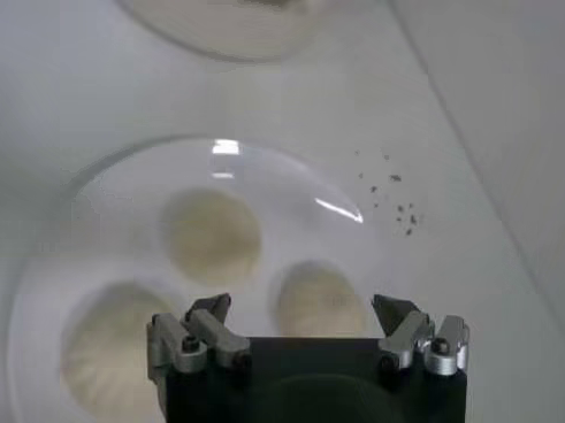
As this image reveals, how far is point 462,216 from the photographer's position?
482 millimetres

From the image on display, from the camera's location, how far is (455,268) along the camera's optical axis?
434 millimetres

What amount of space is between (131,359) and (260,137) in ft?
0.801

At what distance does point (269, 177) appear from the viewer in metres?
0.379

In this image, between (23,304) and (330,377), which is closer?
(330,377)

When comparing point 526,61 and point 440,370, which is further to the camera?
point 526,61

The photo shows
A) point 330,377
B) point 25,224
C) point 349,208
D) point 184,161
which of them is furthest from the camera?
point 349,208

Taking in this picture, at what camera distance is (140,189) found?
32.3 centimetres

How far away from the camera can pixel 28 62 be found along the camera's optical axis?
0.348 metres

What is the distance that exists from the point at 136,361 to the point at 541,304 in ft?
1.560

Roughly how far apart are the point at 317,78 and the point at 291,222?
0.708 ft

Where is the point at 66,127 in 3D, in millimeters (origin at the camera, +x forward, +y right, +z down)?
(335, -190, -74)

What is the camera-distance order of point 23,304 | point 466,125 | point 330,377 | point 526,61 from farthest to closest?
point 466,125
point 526,61
point 23,304
point 330,377

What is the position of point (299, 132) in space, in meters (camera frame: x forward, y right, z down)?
(0.431, 0.019, -0.089)

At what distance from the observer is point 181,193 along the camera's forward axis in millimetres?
339

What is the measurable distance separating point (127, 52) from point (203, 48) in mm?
80

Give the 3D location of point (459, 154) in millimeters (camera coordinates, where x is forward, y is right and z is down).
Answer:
(541, 252, -81)

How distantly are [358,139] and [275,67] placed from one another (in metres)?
0.134

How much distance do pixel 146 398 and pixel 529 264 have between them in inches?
18.87

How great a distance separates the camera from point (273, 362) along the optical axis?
0.148 m

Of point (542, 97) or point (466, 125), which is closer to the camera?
point (542, 97)

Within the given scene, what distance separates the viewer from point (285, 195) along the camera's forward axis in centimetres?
37.9

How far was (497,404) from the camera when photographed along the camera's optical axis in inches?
15.18
